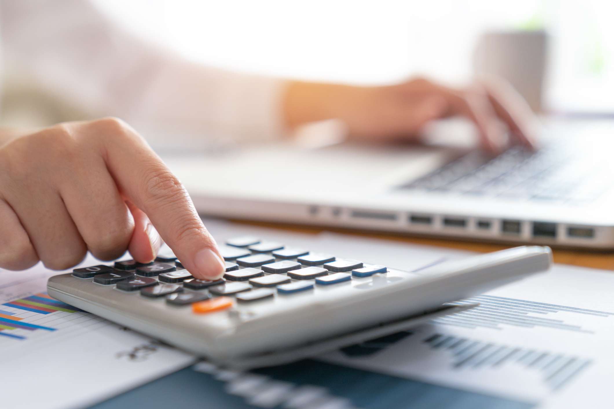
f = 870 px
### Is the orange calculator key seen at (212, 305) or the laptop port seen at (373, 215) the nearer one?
orange calculator key

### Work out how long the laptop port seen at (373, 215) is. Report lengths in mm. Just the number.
24

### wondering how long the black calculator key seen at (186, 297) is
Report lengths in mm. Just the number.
16

